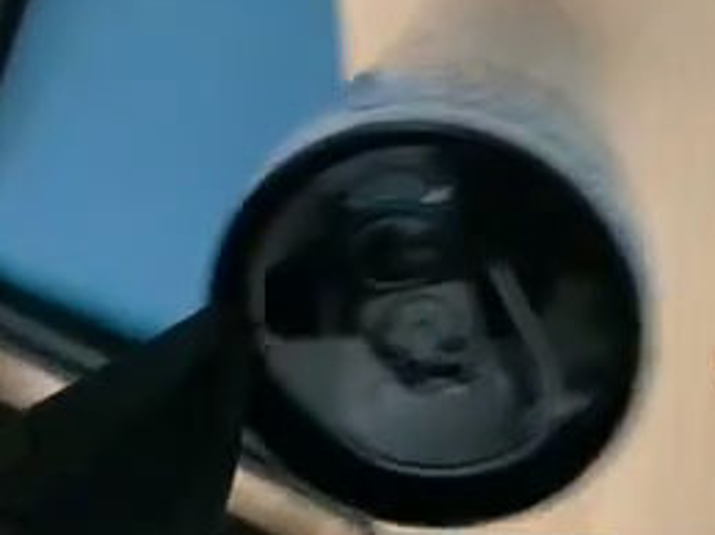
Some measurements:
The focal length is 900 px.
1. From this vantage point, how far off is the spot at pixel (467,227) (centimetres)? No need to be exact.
11
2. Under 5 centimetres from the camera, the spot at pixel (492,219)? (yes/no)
no
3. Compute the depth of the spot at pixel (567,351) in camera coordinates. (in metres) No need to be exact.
0.11
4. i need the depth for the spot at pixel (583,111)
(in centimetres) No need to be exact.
25
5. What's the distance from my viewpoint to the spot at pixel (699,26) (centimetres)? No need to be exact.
24
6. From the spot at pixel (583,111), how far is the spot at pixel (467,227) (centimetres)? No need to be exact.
16
